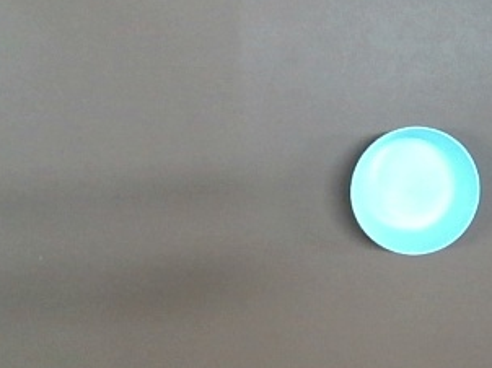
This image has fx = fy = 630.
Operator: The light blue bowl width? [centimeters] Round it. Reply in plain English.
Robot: Looks like 12 cm.
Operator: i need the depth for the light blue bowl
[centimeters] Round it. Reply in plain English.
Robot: 62 cm.
